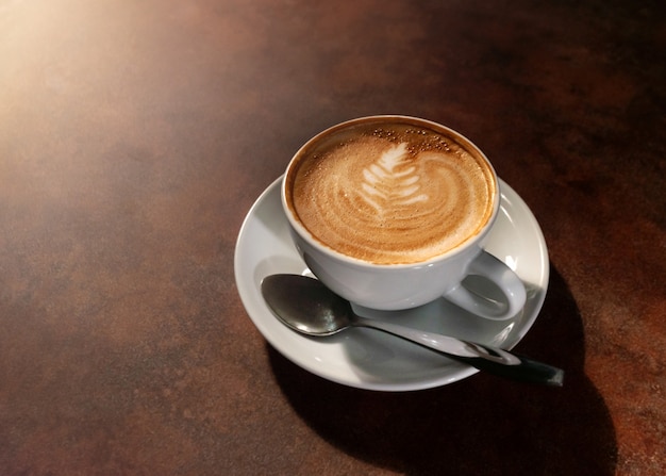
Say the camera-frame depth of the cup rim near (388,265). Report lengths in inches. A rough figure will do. 14 inches.
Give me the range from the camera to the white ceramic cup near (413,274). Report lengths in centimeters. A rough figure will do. 37 centimeters.
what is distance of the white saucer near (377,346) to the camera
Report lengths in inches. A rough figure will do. 15 inches.
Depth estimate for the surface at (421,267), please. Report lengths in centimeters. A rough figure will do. 36 centimeters.
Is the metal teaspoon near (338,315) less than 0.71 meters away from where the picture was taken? Yes.
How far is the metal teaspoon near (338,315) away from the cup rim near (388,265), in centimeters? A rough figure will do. 5 centimeters.
